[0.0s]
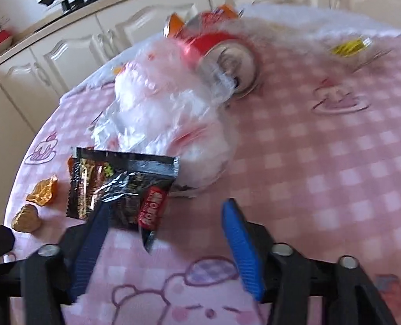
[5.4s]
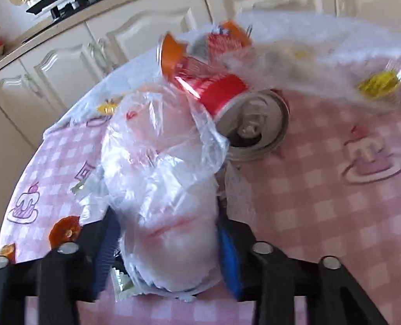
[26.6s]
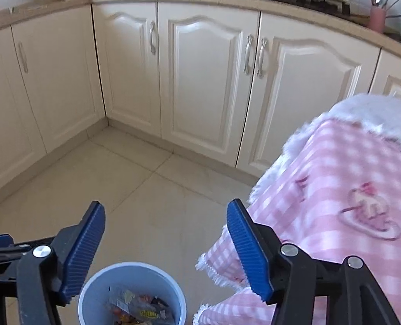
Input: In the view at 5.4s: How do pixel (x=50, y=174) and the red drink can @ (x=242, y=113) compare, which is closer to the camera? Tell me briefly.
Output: The red drink can @ (x=242, y=113) is closest.
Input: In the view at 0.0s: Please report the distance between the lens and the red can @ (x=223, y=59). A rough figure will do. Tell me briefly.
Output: Maybe 170 mm.
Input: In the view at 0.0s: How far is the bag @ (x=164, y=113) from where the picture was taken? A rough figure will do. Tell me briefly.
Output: 139 mm, roughly.
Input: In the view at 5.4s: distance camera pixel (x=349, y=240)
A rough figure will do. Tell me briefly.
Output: It's about 113 mm away.
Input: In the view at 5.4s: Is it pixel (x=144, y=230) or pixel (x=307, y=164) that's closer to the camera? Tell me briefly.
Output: Closer: pixel (x=144, y=230)
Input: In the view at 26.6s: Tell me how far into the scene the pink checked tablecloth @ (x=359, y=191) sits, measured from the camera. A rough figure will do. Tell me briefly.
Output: About 150 mm from the camera.
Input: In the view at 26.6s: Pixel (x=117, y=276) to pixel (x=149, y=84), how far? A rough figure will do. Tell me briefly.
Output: approx 818 mm
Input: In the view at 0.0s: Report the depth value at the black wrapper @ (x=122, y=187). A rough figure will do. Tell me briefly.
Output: It's roughly 137 mm from the lens.
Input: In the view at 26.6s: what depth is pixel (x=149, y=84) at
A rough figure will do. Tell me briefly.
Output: That's 1034 mm.
